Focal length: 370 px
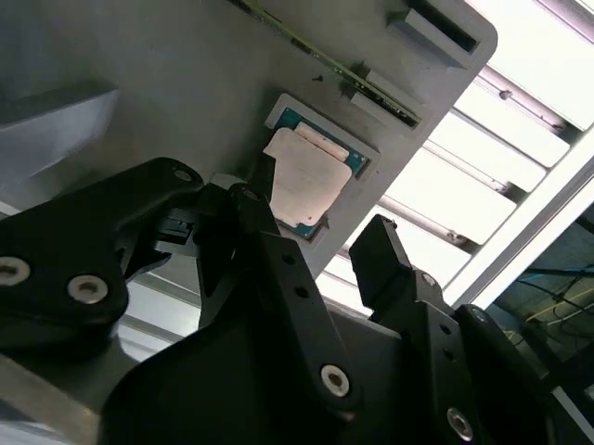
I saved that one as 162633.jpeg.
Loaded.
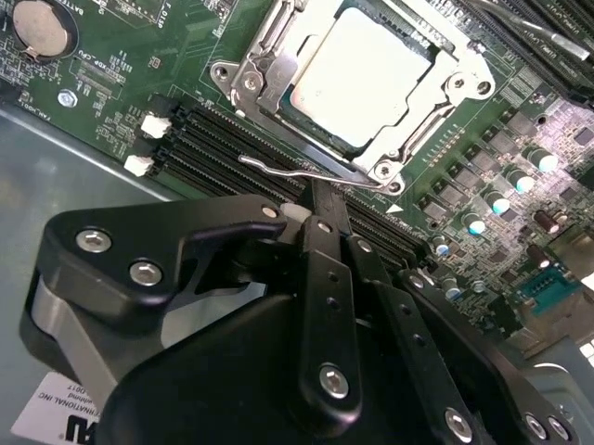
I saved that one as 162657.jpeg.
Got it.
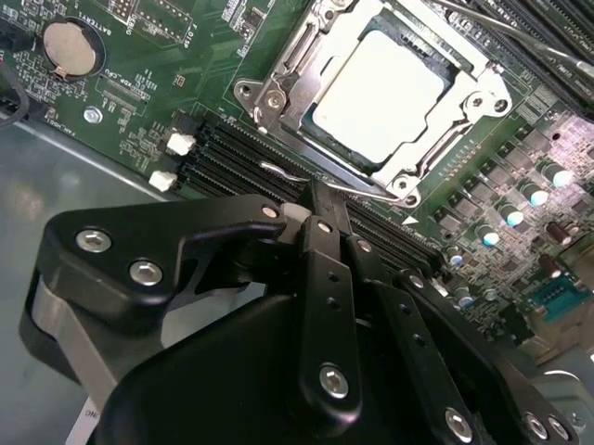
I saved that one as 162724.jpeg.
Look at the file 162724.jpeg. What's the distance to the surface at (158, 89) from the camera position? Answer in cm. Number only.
15.8
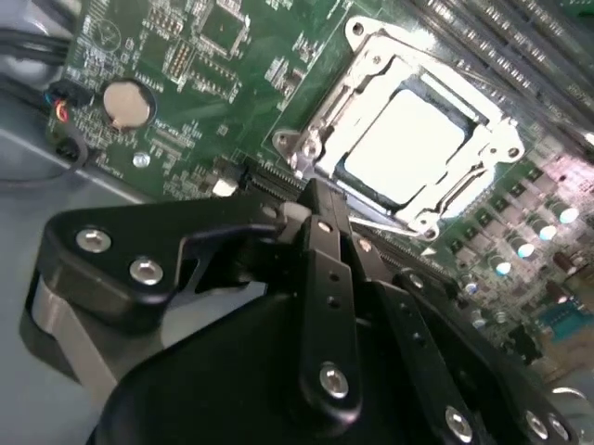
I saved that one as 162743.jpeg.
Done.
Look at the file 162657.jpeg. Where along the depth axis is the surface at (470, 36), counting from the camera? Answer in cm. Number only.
14.3
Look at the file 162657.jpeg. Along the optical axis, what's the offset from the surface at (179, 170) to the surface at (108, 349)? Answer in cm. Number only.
-10.9
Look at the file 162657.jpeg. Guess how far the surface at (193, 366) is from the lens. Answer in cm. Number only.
6.3
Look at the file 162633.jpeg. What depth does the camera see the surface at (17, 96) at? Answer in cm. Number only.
17.8
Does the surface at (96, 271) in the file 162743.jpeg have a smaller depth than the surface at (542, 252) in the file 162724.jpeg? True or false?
True
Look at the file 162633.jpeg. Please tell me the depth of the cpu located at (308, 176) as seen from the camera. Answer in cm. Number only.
18.0
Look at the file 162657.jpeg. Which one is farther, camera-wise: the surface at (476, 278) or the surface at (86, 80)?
surface at (476, 278)
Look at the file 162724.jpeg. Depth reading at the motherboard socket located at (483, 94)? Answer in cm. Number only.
15.0
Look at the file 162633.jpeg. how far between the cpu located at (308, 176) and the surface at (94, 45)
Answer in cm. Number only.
11.6
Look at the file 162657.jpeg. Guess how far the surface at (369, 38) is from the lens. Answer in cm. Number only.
13.8
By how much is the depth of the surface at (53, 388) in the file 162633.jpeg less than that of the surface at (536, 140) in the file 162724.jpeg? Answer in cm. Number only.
10.3
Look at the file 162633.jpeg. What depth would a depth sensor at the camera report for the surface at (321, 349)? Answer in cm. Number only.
7.0
